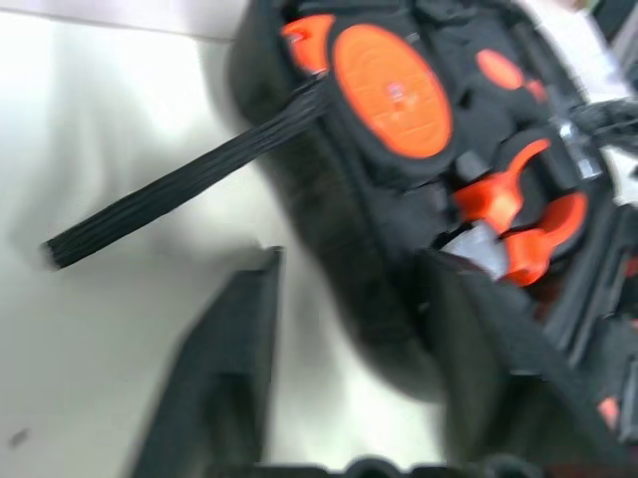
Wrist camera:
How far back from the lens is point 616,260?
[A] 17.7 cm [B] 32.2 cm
[A] 17.7 cm
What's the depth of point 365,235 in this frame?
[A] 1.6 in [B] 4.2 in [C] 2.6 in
[B] 4.2 in
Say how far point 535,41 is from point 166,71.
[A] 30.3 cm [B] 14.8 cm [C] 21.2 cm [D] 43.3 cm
[C] 21.2 cm
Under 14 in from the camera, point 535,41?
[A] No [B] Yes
[B] Yes
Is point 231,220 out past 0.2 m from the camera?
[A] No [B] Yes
[A] No
